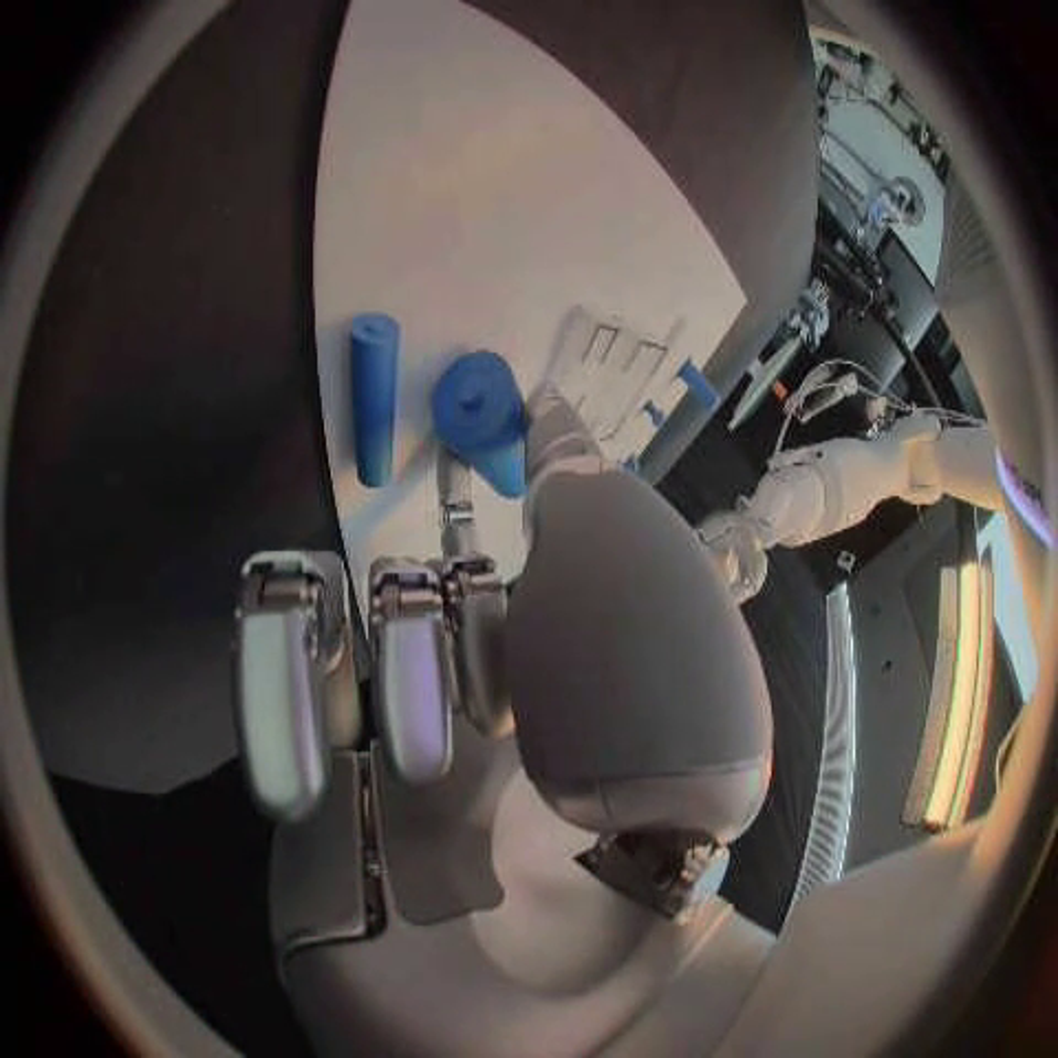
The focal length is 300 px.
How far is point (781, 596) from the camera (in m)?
1.493
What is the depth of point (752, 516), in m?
0.355
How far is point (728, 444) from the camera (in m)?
1.611
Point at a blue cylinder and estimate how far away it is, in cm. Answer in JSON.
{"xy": [375, 336], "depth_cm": 6.6}
